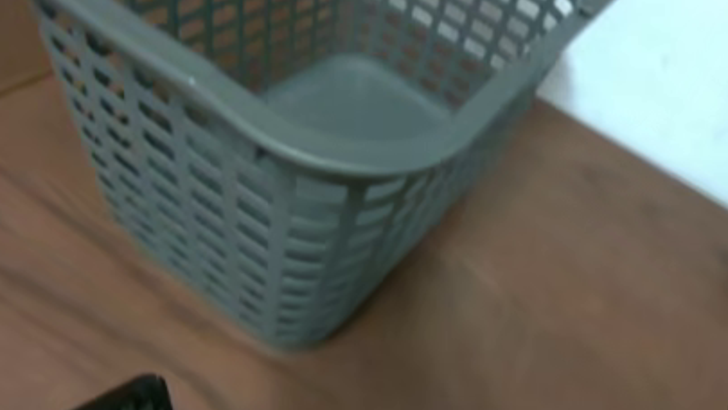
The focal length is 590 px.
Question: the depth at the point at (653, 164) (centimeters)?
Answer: approx. 75.8 cm

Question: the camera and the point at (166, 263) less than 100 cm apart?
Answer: yes

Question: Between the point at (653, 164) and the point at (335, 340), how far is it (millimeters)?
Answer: approx. 522 mm

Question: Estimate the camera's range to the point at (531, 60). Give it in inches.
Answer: approx. 13.1 in

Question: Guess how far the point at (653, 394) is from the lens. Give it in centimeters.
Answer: approx. 51.9 cm

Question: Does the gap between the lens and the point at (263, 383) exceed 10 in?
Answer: yes

